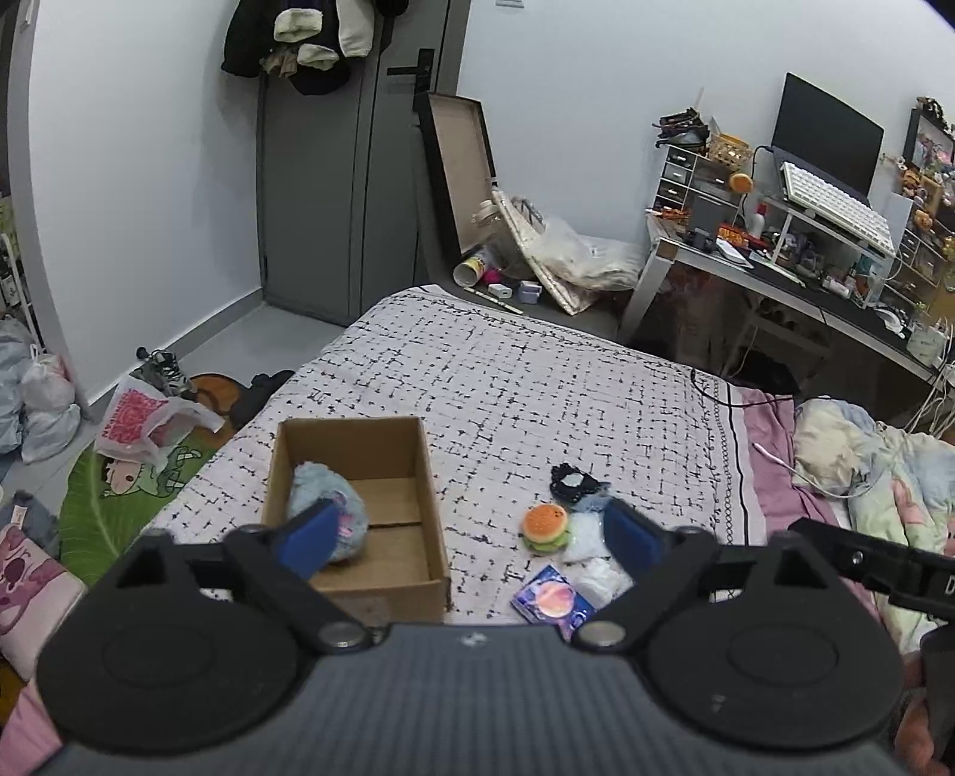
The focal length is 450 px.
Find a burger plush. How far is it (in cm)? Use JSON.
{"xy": [545, 532], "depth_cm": 44.6}
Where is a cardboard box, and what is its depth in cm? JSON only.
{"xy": [399, 594], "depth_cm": 32.2}
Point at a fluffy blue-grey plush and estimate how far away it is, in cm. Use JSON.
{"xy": [313, 480], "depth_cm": 41.5}
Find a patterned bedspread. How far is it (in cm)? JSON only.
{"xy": [512, 397], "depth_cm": 67.5}
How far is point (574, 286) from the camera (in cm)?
102.1
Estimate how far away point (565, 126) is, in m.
1.056
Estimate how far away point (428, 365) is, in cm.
71.3
